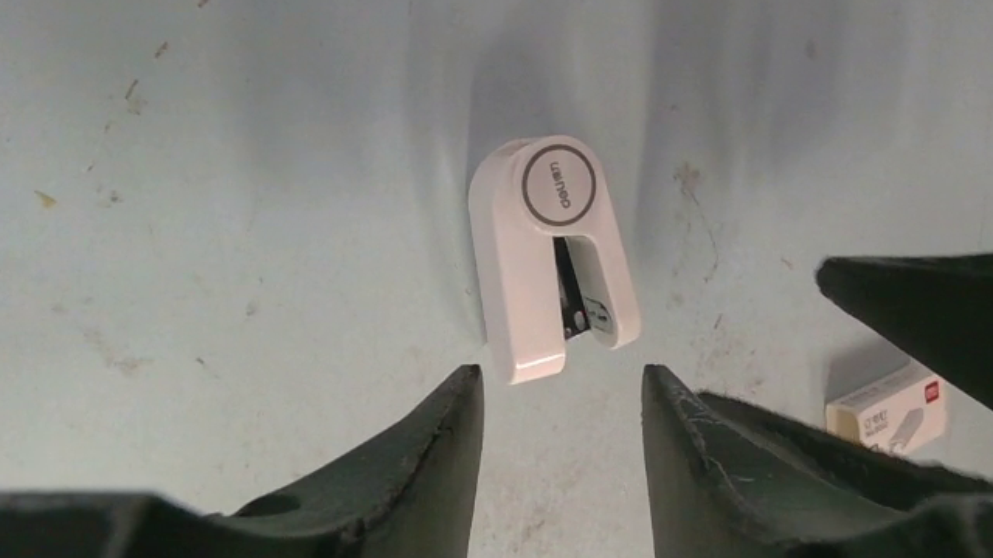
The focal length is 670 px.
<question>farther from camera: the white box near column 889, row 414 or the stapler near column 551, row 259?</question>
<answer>I think the white box.</answer>
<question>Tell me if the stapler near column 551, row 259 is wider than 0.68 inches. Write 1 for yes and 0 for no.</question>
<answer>1</answer>
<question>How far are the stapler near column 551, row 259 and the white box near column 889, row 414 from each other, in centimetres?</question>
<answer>Estimated: 17.1 centimetres.</answer>
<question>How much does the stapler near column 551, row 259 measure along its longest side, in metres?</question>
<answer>I'd put the stapler near column 551, row 259 at 0.058 metres.</answer>
